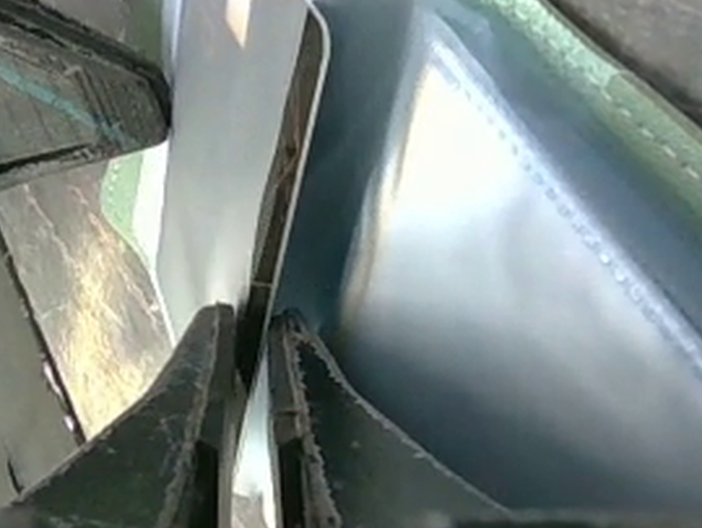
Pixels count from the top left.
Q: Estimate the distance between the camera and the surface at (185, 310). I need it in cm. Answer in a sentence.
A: It's 17.6 cm away.
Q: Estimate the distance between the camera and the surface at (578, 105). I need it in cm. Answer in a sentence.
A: It's 10.1 cm away.
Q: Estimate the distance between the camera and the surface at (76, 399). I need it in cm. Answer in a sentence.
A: It's 27.8 cm away.
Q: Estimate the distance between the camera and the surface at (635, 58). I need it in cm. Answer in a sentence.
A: It's 10.1 cm away.
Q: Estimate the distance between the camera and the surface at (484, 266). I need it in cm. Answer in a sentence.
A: It's 10.6 cm away.
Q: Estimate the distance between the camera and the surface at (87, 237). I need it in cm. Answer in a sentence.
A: It's 24.8 cm away.
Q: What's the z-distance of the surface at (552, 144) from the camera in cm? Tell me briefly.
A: Depth: 9.7 cm.
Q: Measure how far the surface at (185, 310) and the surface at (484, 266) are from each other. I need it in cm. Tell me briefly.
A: Close to 8.3 cm.
